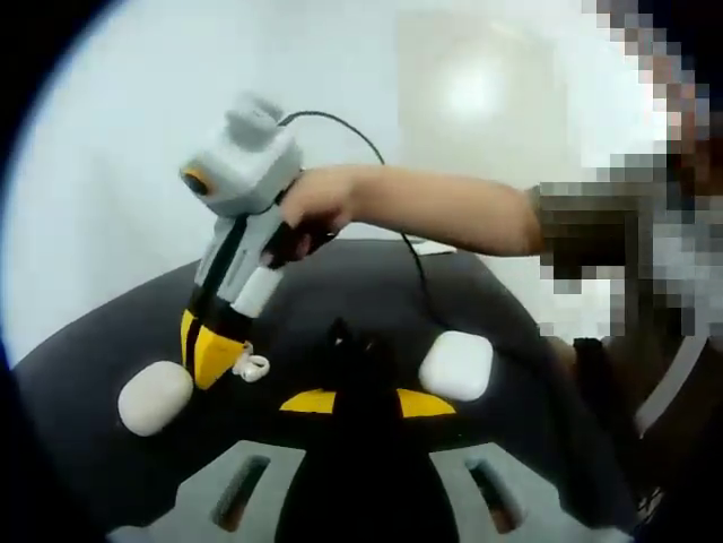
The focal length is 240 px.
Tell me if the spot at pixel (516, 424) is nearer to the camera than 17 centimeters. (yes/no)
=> yes
